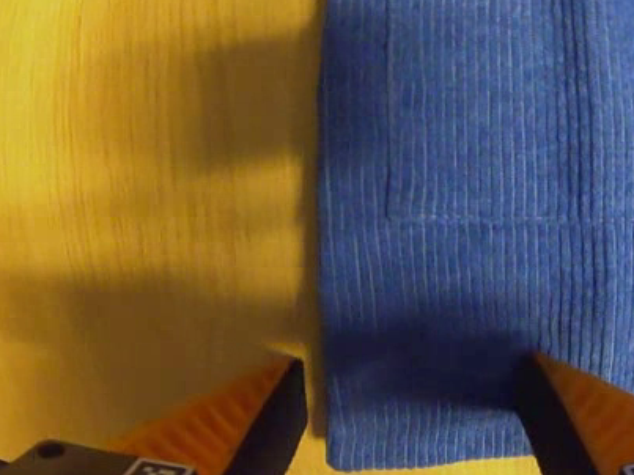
Depth check: which is nearer the camera, the point at column 101, row 335 or the point at column 397, row 58?
The point at column 397, row 58.
Is the round wooden table at pixel column 66, row 87 less than 8.6 inches from the camera? (Y/N)
Y.
What distance is the point at column 323, row 387 from the camera at? Use inches.
About 5.9 inches.
Along the viewing direction, how far away is the point at column 268, row 309? Use inches.
About 5.8 inches.
Range to the point at column 630, row 32? Use inches.
About 4.3 inches.
Could you check if the point at column 38, row 110 is closer to the camera than 4 inches? (Y/N)
N.
how far away is the round wooden table at pixel column 66, row 87 from the point at column 101, row 335
Use inches.
About 3.7 inches.
